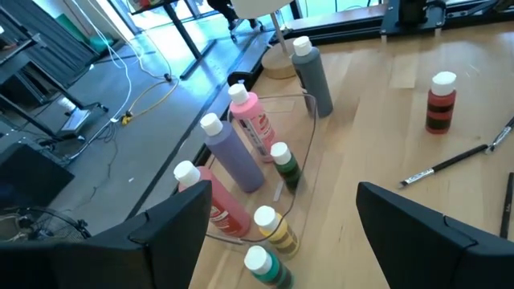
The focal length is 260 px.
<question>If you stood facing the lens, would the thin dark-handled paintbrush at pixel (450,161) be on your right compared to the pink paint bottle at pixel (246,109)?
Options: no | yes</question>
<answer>no</answer>
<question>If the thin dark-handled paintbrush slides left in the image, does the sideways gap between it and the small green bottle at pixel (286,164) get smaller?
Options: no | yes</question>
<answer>yes</answer>
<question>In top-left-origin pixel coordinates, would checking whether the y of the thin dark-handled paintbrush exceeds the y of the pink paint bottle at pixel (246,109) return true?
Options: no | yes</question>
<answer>yes</answer>
